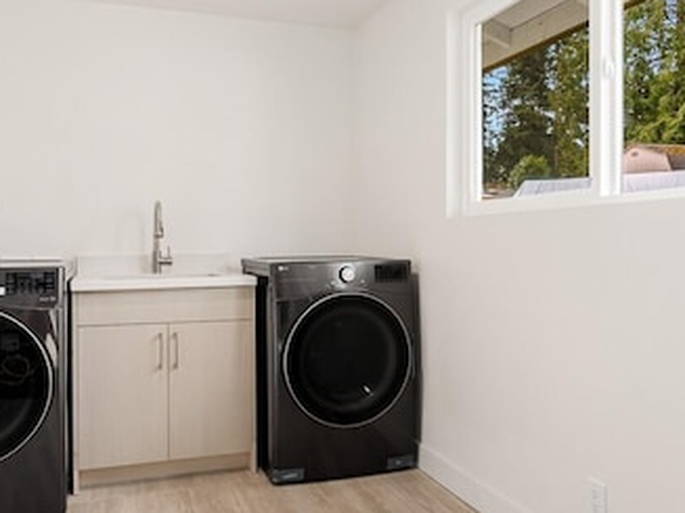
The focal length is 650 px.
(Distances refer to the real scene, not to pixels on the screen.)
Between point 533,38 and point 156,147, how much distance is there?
1.91 m

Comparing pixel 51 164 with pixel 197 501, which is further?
pixel 51 164

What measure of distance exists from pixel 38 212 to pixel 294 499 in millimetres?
1821

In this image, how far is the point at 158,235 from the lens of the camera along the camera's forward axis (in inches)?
124

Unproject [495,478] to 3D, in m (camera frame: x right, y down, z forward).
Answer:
(0.54, 0.80, 2.43)

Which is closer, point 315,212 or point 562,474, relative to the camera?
point 562,474

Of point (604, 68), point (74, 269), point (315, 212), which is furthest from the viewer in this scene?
point (315, 212)

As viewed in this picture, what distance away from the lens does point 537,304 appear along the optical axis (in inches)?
86.4

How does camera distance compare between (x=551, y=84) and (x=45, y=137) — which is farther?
(x=45, y=137)

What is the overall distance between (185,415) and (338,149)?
1735mm

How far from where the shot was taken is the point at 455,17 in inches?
107

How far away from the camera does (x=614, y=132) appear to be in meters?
2.03

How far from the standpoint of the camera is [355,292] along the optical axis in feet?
9.08

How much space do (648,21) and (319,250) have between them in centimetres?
213

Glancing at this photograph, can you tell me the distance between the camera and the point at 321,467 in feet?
9.05

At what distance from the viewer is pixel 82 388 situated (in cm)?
256

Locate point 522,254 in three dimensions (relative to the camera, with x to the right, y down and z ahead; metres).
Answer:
(0.61, -0.01, 2.27)

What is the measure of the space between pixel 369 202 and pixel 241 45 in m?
1.11

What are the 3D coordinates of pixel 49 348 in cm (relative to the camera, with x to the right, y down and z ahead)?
(-107, 33, 228)

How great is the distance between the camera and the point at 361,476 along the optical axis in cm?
283

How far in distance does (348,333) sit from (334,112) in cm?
147

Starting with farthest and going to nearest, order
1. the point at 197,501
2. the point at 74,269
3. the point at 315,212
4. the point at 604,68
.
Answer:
the point at 315,212 > the point at 74,269 > the point at 197,501 > the point at 604,68

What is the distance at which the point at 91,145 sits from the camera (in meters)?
3.16
